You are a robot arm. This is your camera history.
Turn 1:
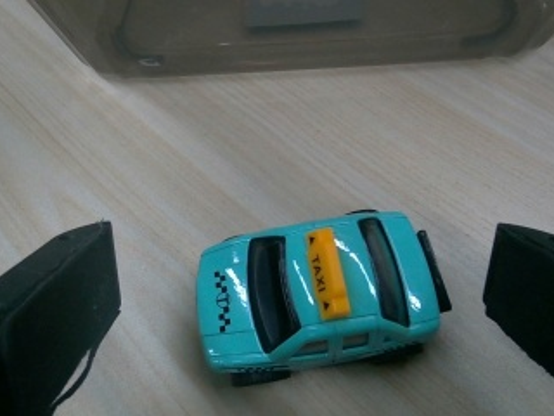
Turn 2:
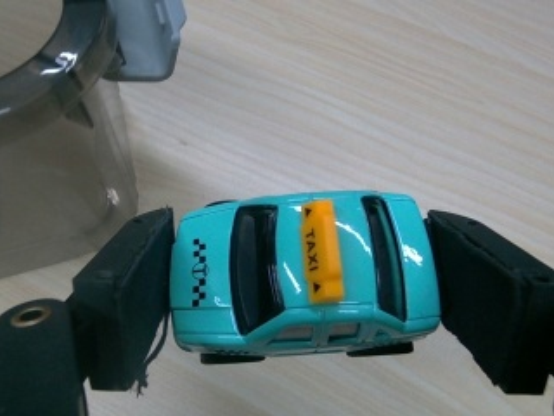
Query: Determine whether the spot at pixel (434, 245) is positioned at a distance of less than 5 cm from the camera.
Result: Nope
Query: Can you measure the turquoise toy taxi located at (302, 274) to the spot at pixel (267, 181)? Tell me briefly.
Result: 15.4 cm or so.
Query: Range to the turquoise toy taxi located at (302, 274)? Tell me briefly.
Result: It's roughly 7.4 cm from the lens.
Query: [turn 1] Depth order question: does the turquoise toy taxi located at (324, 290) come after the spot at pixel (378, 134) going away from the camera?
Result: Nope
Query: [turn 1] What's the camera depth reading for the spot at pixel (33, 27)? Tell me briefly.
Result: Estimated at 17.8 cm.
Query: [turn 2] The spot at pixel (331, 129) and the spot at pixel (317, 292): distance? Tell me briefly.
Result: About 19.0 cm, straight-line.
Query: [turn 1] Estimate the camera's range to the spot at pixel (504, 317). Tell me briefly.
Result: 8.1 cm.
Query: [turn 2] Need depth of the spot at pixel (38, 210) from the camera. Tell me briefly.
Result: The depth is 16.4 cm.
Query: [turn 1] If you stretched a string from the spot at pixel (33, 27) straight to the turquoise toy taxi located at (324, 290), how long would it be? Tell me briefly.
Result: Just about 18.9 cm.
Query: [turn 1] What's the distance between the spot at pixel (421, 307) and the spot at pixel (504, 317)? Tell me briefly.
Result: I'd say 1.9 cm.
